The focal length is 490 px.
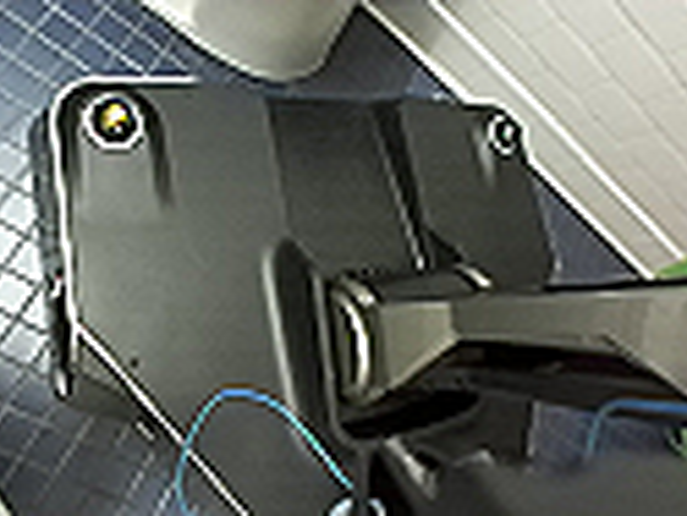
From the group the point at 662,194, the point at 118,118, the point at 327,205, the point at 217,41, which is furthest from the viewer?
the point at 662,194

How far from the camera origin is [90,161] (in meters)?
0.453

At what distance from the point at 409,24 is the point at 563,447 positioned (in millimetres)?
945

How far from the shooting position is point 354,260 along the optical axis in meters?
0.608

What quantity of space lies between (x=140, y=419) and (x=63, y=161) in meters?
0.276

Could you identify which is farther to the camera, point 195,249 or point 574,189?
point 574,189

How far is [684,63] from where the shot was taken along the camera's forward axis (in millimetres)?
874

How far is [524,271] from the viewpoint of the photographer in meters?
0.717

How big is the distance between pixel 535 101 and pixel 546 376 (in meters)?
0.902

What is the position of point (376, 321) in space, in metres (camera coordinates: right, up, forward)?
(0.029, -0.057, 0.442)

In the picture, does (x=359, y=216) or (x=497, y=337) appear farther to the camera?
(x=359, y=216)

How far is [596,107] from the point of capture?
1.031 m

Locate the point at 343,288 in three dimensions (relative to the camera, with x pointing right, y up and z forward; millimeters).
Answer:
(-1, -30, 487)

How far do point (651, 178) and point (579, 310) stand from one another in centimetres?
100.7

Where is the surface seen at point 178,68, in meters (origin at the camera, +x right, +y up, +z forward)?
(-0.272, 0.313, 0.797)

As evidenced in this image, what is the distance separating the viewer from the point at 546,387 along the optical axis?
32.3 centimetres

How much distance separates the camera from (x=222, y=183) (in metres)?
0.517

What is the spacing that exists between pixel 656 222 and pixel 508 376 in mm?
1116

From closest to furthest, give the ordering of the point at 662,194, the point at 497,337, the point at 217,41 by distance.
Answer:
1. the point at 497,337
2. the point at 217,41
3. the point at 662,194

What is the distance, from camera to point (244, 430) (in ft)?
1.492

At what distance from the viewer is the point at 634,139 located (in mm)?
1064

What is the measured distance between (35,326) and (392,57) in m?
0.841

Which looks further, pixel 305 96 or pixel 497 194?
pixel 305 96
